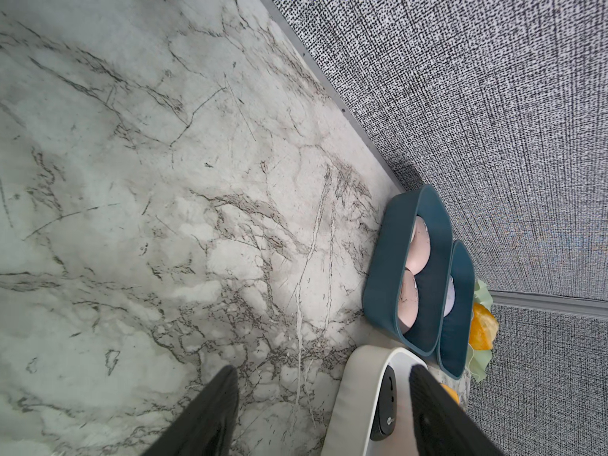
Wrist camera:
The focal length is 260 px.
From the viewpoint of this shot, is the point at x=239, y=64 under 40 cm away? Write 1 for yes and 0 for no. 1
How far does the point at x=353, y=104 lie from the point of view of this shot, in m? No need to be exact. roughly 0.40 m
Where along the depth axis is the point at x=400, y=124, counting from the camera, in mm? roughly 404 mm
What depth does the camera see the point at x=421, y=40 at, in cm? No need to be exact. roughly 30 cm
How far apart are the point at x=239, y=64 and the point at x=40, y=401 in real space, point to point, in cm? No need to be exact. roughly 28 cm
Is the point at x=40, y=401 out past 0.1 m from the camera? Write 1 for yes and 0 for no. 1
